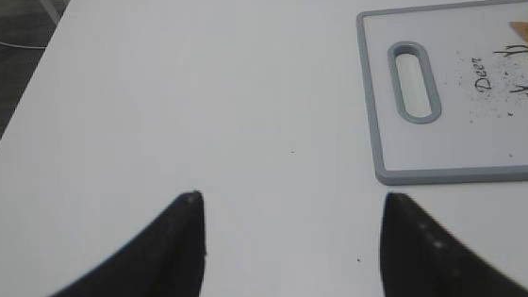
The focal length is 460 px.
Estimate the camera's range to the grey handle.
A) 6.8 centimeters
B) 25.4 centimeters
C) 49.2 centimeters
D) 13.1 centimeters

C) 49.2 centimeters

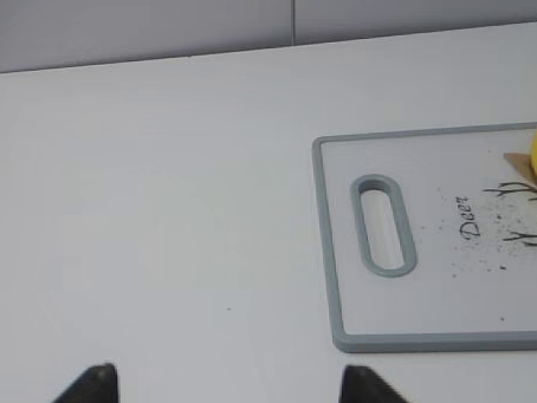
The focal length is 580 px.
Estimate the camera's range to the grey handle.
A) 85.0 centimeters
B) 49.4 centimeters
C) 28.7 centimeters
D) 146.2 centimeters

B) 49.4 centimeters

